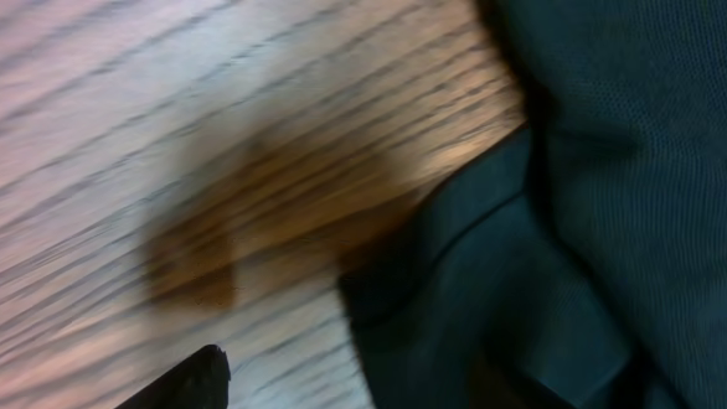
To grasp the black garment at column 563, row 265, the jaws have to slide right.
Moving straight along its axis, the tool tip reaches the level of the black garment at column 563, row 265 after 23 millimeters.
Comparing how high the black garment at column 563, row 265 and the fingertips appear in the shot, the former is higher.
